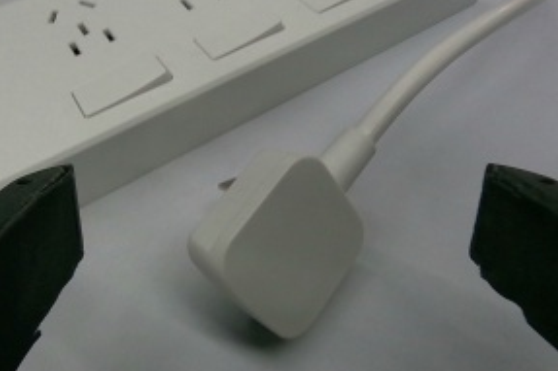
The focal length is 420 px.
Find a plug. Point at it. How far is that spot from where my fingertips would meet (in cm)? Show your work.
Where the fingertips would meet: at (271, 175), depth ≈ 11.2 cm
Plug: at (275, 243), depth ≈ 9.2 cm
Forward = object depth - fingertip depth = 9.2 - 11.2 = -2.0 cm
Right of the fingertips ≈ -0.1 cm
Down from the fingertips ≈ 1.4 cm
Total distance = √(forward² + right² + down²) = √((-2.0)² + (-0.1)² + 1.4²) = 2.4 cm
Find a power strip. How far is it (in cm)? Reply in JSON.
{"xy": [111, 68], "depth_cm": 13.7}
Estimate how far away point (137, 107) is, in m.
0.13
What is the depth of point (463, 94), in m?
0.16
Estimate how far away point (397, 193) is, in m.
0.13
